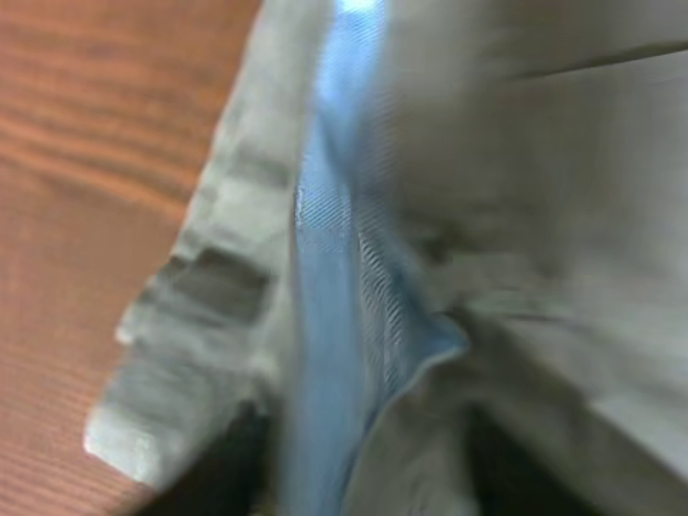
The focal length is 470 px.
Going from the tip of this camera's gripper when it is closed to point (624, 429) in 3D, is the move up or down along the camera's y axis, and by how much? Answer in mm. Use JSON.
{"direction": "down", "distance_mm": 19}

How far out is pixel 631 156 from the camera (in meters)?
0.136

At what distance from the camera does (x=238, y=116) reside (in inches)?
6.20

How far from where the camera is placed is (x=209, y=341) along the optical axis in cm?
16.0

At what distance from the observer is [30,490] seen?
0.195m

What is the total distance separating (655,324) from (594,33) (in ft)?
0.296

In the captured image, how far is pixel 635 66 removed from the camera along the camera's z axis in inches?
5.26

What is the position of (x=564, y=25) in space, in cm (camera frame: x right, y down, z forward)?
(6.7, -7.0, 13.7)

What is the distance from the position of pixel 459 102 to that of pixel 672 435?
12.1 cm

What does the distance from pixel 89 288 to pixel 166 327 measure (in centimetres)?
4.4

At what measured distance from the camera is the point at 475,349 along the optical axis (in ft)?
0.464

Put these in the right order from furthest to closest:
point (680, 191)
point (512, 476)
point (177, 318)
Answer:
1. point (177, 318)
2. point (680, 191)
3. point (512, 476)

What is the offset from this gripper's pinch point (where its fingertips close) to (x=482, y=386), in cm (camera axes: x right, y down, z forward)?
(3.9, 0.6, 4.6)

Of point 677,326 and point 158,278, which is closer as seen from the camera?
point 677,326

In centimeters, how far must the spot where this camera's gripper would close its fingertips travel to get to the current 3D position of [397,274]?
5.4

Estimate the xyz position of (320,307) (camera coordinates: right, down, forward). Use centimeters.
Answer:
(-0.7, 1.5, 14.0)

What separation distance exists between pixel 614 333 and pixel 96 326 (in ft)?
0.607

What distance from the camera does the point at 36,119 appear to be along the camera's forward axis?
0.181 m

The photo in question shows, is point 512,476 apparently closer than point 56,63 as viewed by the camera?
Yes

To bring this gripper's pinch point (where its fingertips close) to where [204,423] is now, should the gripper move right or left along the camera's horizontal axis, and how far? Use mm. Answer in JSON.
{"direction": "left", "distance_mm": 51}

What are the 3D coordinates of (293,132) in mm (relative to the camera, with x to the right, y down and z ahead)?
(-16, -39, 144)

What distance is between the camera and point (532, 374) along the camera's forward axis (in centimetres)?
14.2

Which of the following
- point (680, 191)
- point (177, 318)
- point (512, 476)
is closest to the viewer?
point (512, 476)

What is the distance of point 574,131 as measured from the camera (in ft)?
0.454

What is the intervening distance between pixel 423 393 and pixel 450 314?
2.5 cm

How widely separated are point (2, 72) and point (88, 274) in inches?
3.28

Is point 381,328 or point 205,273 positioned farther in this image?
point 205,273
